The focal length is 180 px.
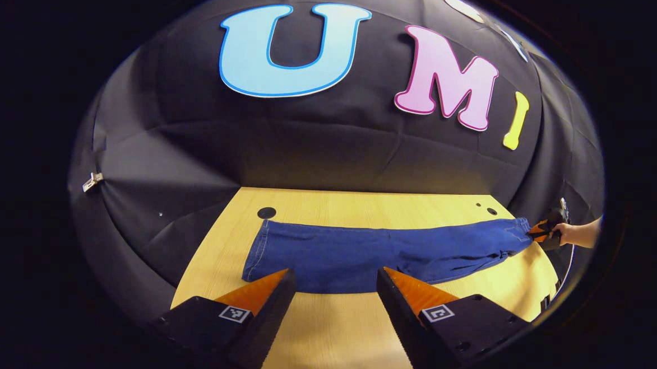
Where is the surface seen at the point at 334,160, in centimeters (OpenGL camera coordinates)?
(1.6, 7.4, -48.1)

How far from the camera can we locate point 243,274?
28.9 centimetres

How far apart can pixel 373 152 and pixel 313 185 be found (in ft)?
0.730

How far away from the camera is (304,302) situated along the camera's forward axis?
0.824ft

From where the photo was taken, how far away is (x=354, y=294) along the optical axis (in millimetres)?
270

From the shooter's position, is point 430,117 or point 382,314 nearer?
point 382,314

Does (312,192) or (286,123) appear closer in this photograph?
(286,123)

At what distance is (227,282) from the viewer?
0.868 ft

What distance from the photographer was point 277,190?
1.909 ft

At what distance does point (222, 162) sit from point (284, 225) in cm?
29.0

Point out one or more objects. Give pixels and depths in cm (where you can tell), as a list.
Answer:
- jeans (382, 257): 35.1 cm
- bench (327, 344)
- cuffs (256, 257): 33.2 cm

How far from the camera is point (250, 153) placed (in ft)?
1.496

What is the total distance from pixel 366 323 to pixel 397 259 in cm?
18.0

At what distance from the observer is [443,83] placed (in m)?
0.293

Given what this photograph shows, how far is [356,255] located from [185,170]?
55.6 cm

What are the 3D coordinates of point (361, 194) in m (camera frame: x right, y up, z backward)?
(0.108, -0.038, -0.584)

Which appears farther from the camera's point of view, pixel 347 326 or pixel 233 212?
pixel 233 212

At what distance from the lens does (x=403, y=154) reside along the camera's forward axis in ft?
1.503
